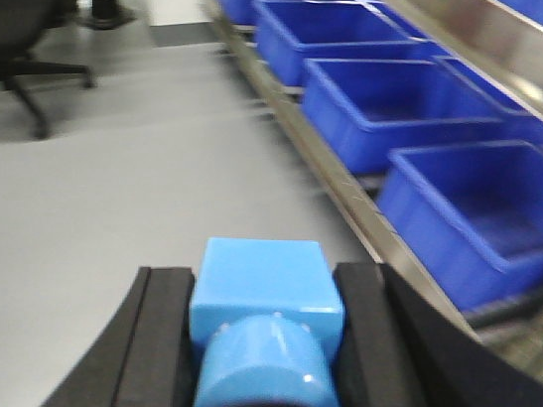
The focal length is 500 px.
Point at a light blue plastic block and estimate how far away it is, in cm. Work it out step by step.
Location: (249, 276)
Endpoints: (193, 293), (340, 302)
Apparent size = √((340 − 193)² + (302 − 293)²) = 147 px
Physical size ≈ 3.0 cm
Distance = focal length × physical size ÷ apparent size = 500 × 3.0 ÷ 147 = 10.2 cm
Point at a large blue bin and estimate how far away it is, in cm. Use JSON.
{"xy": [485, 213], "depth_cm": 117.3}
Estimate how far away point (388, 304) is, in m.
0.104
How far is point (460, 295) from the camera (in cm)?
92.1
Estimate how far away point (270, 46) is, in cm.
157.5
